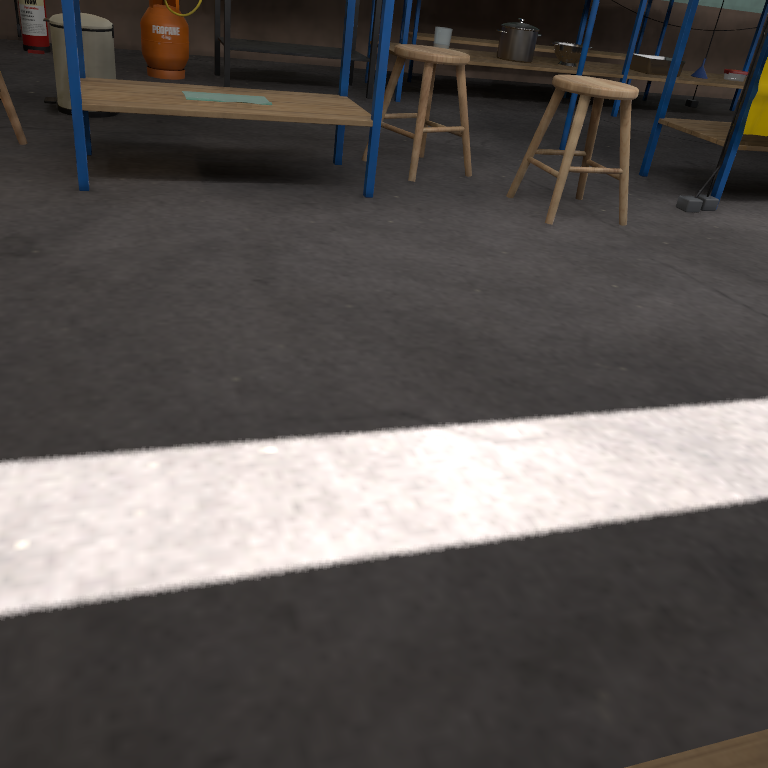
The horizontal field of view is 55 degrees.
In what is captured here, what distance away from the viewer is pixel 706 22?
615.6 cm

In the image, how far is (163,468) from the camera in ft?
3.768

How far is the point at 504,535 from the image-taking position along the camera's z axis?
3.625 ft

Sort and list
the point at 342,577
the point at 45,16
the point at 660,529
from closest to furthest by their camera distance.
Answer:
1. the point at 342,577
2. the point at 660,529
3. the point at 45,16

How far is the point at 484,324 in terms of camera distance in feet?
5.770

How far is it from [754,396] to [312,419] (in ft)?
3.213

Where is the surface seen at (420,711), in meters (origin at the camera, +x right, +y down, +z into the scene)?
(0.041, 0.371, 0.828)

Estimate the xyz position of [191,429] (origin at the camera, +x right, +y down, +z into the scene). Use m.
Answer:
(-0.328, 0.078, 1.247)

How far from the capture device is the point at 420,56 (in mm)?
2684

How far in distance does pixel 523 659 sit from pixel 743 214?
266.0 centimetres

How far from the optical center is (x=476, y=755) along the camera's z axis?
2.590 feet

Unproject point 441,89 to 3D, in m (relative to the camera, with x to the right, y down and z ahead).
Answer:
(0.397, -2.033, 5.045)

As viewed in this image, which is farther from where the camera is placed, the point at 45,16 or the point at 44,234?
the point at 45,16

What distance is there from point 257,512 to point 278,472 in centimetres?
10.2

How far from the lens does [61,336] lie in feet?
4.828

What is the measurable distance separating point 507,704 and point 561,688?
0.075 m

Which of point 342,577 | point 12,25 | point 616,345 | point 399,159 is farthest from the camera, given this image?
point 12,25

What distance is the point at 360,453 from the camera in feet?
4.081

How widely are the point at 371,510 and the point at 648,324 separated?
42.77 inches

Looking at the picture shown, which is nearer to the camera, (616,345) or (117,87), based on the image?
(616,345)

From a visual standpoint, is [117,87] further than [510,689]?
Yes

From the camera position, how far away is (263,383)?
1.405 m

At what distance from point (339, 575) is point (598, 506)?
0.460m
